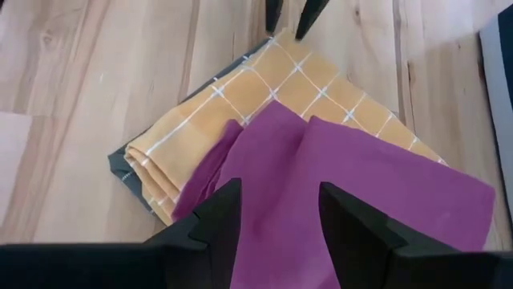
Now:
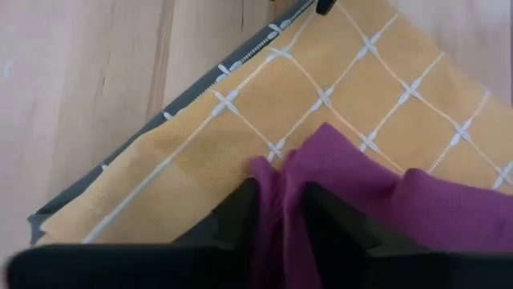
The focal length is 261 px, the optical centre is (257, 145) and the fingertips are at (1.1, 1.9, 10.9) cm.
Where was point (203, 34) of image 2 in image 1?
[206, 63]
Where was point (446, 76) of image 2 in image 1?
[341, 85]
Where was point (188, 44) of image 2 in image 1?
[198, 68]
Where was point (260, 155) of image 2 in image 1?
[234, 118]
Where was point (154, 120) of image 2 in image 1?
[181, 102]
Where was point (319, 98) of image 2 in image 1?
[270, 93]
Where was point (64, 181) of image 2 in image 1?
[131, 135]
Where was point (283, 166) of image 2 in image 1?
[247, 126]
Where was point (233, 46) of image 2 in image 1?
[222, 68]
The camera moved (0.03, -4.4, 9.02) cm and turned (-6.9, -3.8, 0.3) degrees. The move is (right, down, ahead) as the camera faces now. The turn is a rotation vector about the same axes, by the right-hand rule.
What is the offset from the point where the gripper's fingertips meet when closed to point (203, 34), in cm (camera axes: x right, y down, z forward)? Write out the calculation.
In image 1: (206, 63)
Lens distortion: small, but the shift is too small to rely on once the turn is undone
Depth by eye ≈ 13.2 cm
Right of the camera = (x − centre x) × depth / focal length = (203 − 257) × 13.2 / 261 = -2.7 cm
Down from the camera = (y − centre y) × depth / focal length = (34 − 145) × 13.2 / 261 = -5.6 cm
From the fingertips = (right, down, depth) − fingertips = (-2.7, -5.6, 13.2) − (1.1, 1.9, 10.9) = (-3.8, -7.5, 2.3) cm
Between the fingers? no
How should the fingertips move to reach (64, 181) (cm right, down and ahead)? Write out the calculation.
In image 1: (131, 135)
Lens distortion: small
Without the rotation = (131, 135) rotated by (6.9, 3.8, -0.3) degrees = (150, 105)
Shift in x = 150 − 64 = 86 px
Pixels from centre = 150 − 257 = -107 px
Depth = (focal length × move right − pixels from centre × move ahead) / shift = (261 × 0.03 − (-107) × 9.02) / 86 = (7.83 − (-965.14)) / 86 = 972.97 / 86 = 11.3 cm
Right of the camera = (x − centre x) × depth / focal length = (64 − 257) × 11.3 / 261 = -8.4 cm
Down from the camera = (y − centre y) × depth / focal length = (181 − 145) × 11.3 / 261 = 1.6 cm
From the fingertips = (right, down, depth) − fingertips = (-8.4, 1.6, 11.3) − (1.1, 1.9, 10.9) = (-9.5, -0.3, 0.4) cm
Between the fingers? no
